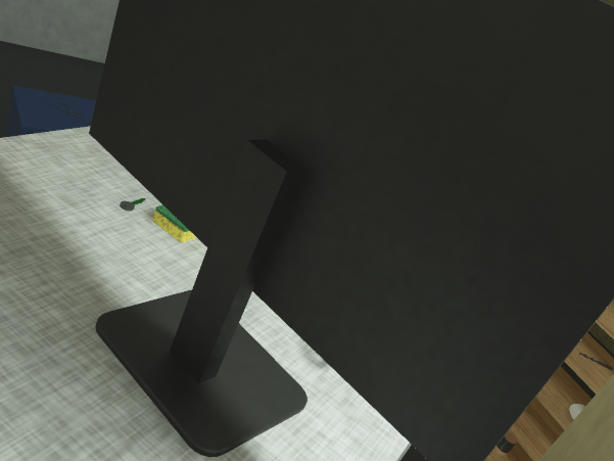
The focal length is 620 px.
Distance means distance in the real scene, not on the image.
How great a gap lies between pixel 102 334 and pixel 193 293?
11.8 cm

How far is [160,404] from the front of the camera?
2.072 feet

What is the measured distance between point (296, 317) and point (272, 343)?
203 millimetres

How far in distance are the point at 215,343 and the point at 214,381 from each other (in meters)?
0.062

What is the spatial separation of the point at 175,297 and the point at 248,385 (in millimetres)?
157

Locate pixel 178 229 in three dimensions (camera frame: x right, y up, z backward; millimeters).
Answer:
(-186, 1, -901)

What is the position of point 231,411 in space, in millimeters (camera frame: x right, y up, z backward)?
(-81, -193, -658)

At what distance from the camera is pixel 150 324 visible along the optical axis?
0.723 metres

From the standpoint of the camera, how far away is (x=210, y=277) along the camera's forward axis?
25.05 inches

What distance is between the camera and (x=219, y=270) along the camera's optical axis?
0.627m

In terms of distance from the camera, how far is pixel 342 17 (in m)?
0.524

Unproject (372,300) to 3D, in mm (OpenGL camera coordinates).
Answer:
(57, -61, -543)

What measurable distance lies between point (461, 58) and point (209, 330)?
367mm

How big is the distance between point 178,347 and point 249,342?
10.5 cm

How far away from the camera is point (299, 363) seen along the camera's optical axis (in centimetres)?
78.3

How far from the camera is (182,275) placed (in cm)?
84.3

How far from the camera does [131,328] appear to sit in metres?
0.705

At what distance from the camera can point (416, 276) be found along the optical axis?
20.15 inches
